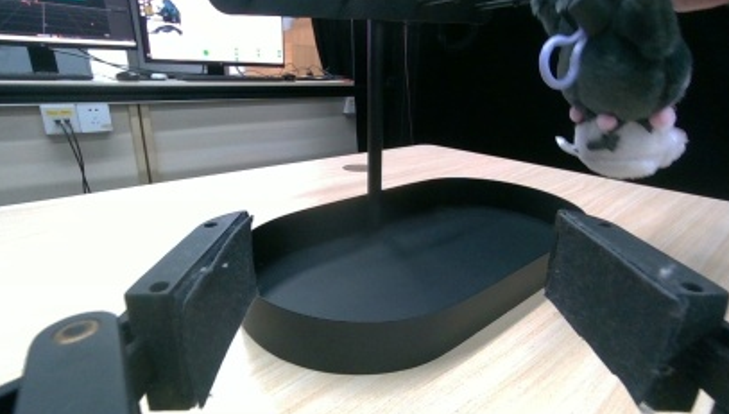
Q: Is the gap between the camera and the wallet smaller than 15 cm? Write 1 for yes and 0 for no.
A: No wallet visible
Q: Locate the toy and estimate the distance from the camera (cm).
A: (620, 77), 20.7 cm
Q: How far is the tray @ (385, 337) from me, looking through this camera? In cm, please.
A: 18.0 cm
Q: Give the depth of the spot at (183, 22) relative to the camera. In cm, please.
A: 154.8 cm
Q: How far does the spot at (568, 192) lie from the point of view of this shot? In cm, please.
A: 47.7 cm
